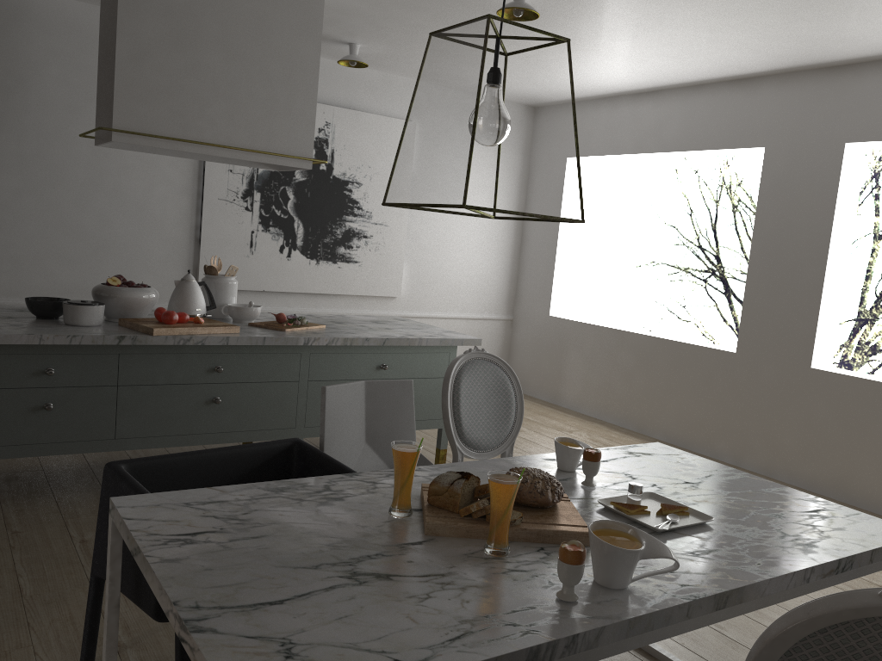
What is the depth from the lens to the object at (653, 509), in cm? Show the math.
Edges: (599, 499), (712, 520)
Real size parallel to the image plane ≈ 28.4 cm
Size in the image = √((712 − 599)² + (520 − 499)²) = 115 px
Focal length ≈ 760 px
Depth = focal length × real size / size in the image = 760 × 28.4 / 115 = 187.7 cm
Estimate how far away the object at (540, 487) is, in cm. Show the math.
Edges: (508, 472), (565, 494)
Real size parallel to the image plane ≈ 14.7 cm
Size in the image = √((565 − 508)² + (494 − 472)²) = 61 px
Depth = focal length × real size / size in the image = 760 × 14.7 / 61 = 183.1 cm
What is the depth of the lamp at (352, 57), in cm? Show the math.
Edges: (337, 63), (367, 63)
Real size parallel to the image plane ≈ 18.6 cm
Size in the image = 367 − 337 = 30 px
Depth = focal length × real size / size in the image = 760 × 18.6 / 30 = 471.2 cm
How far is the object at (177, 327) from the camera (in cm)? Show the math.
Edges: (120, 326), (240, 327)
Real size parallel to the image plane ≈ 51.2 cm
Size in the image = √((240 − 120)² + (327 − 326)²) = 120 px
Depth = focal length × real size / size in the image = 760 × 51.2 / 120 = 324.3 cm
